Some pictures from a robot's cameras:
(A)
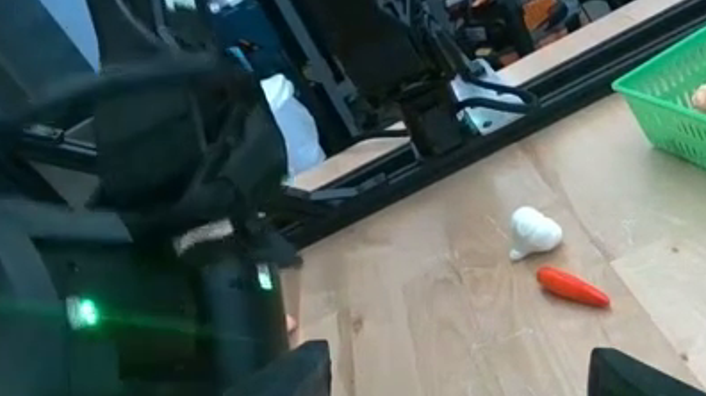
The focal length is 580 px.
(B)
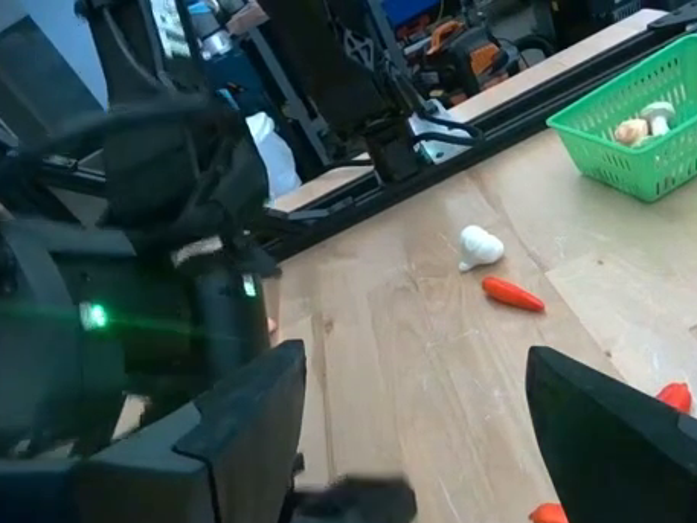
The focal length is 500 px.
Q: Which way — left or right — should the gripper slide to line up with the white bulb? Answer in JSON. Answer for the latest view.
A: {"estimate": "right"}
